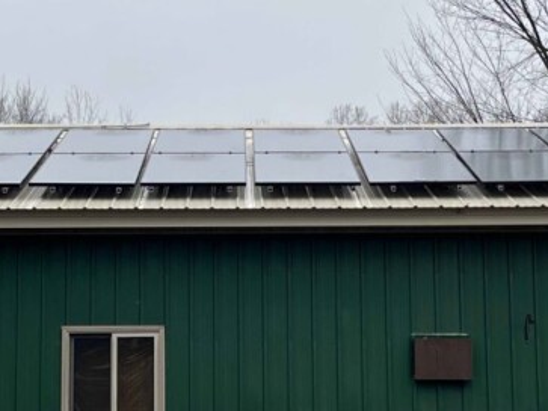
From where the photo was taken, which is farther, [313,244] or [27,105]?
[27,105]

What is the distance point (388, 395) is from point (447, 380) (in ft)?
1.35

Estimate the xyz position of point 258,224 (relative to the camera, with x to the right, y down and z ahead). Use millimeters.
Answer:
(-102, 126, 5718)

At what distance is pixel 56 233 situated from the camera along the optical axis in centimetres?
586

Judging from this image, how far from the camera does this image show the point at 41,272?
5.88m

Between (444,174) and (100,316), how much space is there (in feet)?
8.65

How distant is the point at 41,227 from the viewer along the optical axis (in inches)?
222

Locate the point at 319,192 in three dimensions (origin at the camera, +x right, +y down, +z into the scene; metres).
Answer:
(0.32, -0.09, 6.10)

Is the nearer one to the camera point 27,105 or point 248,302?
point 248,302

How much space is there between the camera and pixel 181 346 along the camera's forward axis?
5884 millimetres

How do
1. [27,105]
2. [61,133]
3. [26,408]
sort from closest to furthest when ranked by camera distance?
[26,408] → [61,133] → [27,105]

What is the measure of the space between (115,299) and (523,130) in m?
3.97

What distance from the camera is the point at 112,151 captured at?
679 centimetres

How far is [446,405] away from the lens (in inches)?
234

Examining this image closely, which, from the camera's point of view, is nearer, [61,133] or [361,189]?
[361,189]

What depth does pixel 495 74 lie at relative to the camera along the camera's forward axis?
764 inches

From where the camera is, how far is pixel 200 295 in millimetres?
5922

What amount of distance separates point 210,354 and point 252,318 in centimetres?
38

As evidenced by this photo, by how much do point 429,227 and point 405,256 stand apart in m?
0.28

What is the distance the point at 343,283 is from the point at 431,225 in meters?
0.72

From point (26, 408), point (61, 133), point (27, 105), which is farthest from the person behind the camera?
point (27, 105)

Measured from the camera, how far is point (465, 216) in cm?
576

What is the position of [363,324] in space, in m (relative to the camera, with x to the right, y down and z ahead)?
(0.62, 0.82, 5.98)
